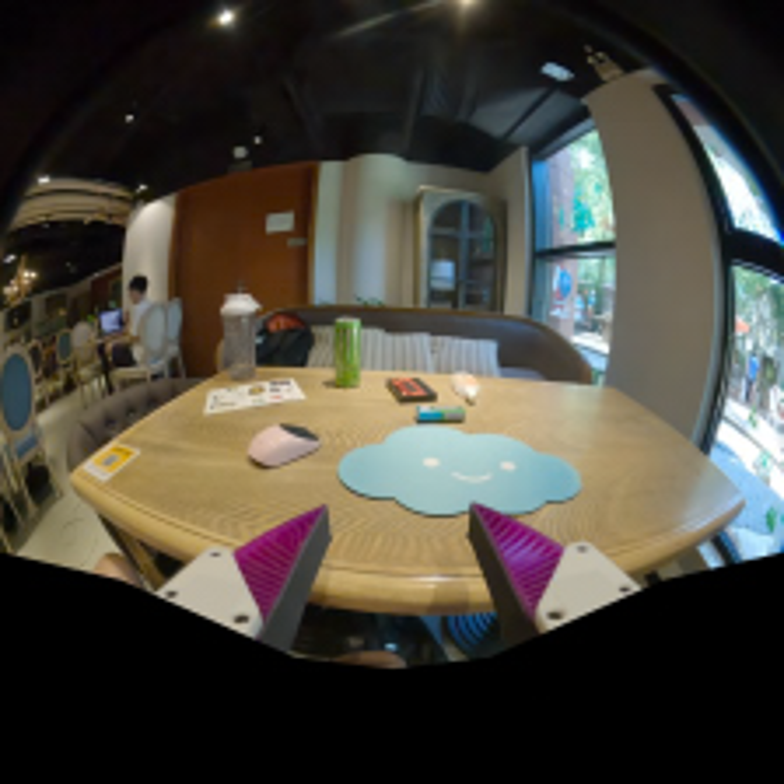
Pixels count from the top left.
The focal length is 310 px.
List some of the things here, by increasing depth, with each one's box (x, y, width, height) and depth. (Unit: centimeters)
blue cloud-shaped mat: [340, 427, 241, 87]; 38.3 cm
pink computer mouse: [248, 424, 70, 45]; 38.5 cm
green can: [332, 318, 28, 70]; 65.2 cm
white paper sheet: [203, 378, 101, 38]; 66.3 cm
clear plastic bottle: [220, 294, 42, 88]; 66.5 cm
striped cushion: [382, 332, 52, 42]; 151.8 cm
striped cushion: [430, 336, 70, 42]; 152.1 cm
black backpack: [256, 326, 59, 42]; 154.8 cm
striped cushion: [308, 326, 77, 45]; 156.6 cm
white chair: [112, 304, 56, 84]; 211.6 cm
white chair: [164, 298, 22, 80]; 286.2 cm

